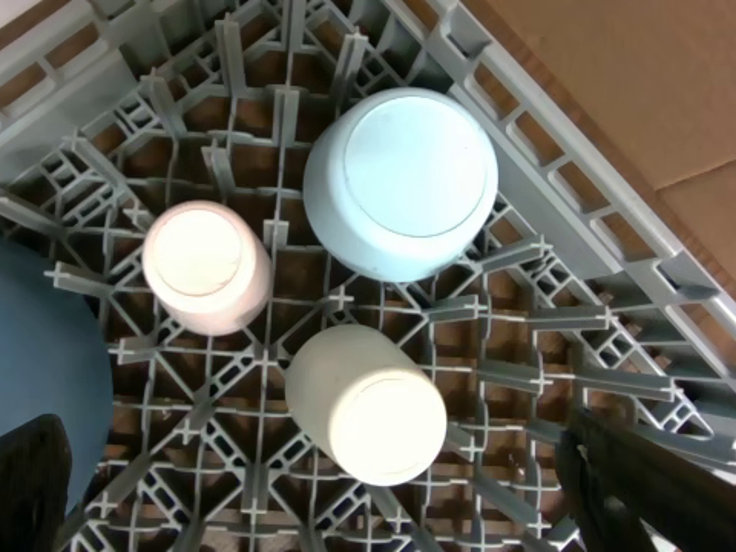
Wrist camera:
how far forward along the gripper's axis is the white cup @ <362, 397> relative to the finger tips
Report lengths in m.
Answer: 0.111 metres.
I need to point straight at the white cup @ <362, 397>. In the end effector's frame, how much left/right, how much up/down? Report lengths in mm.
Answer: Right: 25 millimetres, then down: 74 millimetres.
